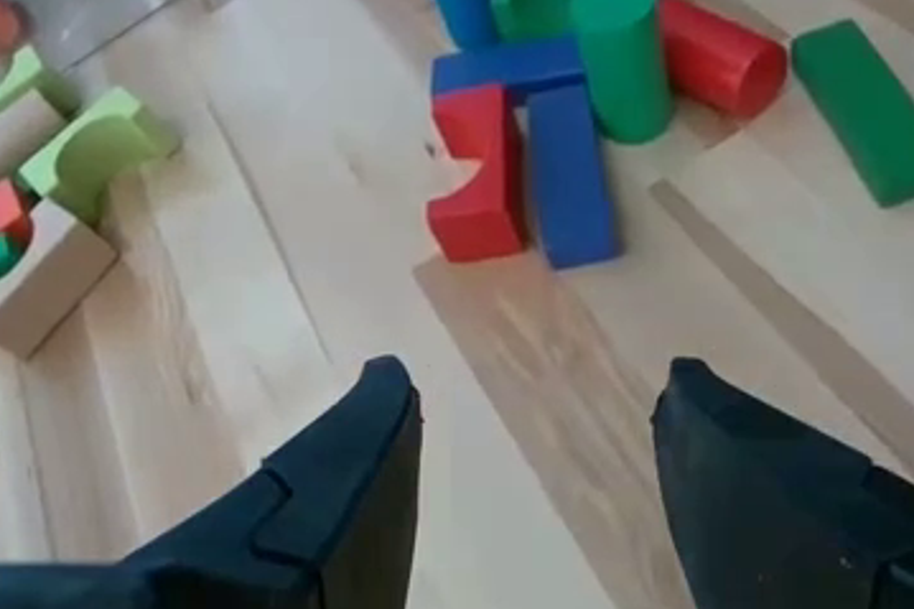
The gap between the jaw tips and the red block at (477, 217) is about 18 cm.
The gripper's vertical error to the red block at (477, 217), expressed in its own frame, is 3 cm down.
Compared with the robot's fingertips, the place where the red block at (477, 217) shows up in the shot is higher.
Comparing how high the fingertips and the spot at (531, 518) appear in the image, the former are higher.
